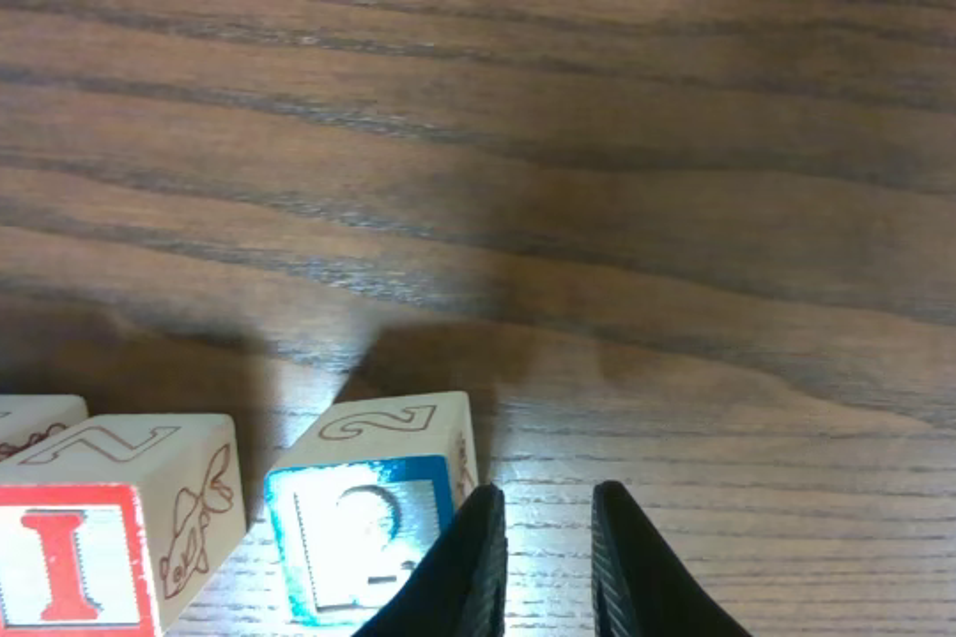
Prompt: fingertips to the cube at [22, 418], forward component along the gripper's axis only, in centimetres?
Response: 1.6

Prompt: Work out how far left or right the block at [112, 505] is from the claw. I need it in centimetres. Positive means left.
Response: 6.8

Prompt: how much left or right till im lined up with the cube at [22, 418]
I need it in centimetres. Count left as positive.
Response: 9.6

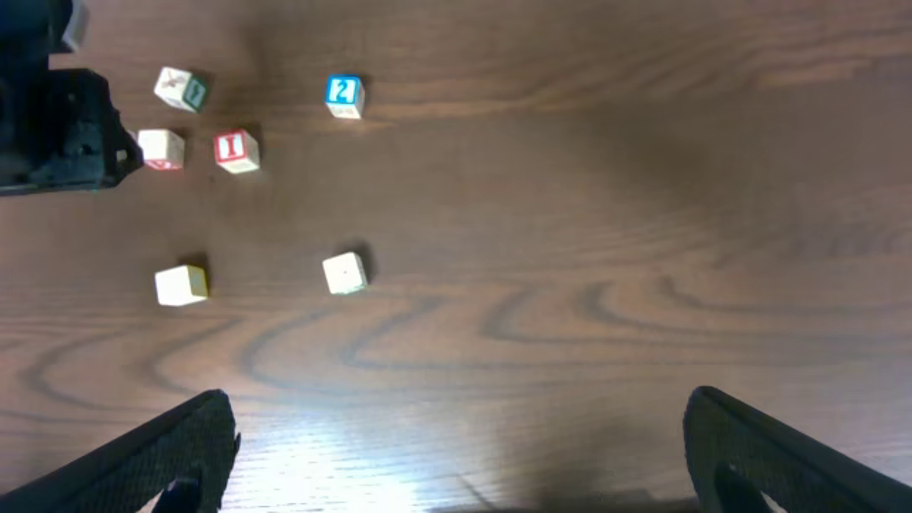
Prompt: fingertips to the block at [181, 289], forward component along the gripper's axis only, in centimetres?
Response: 29.6

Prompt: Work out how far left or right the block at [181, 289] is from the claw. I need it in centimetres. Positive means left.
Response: 24.9

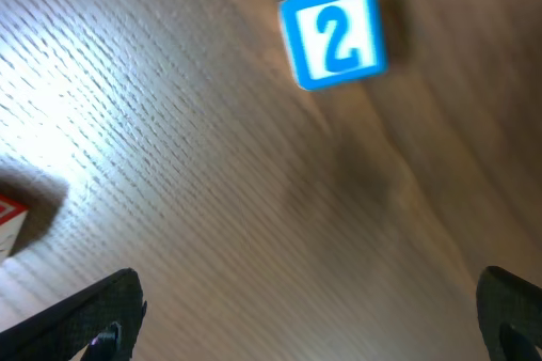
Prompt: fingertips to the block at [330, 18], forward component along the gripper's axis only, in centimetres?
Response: 4.7

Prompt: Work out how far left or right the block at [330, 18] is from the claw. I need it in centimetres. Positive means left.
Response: -0.8

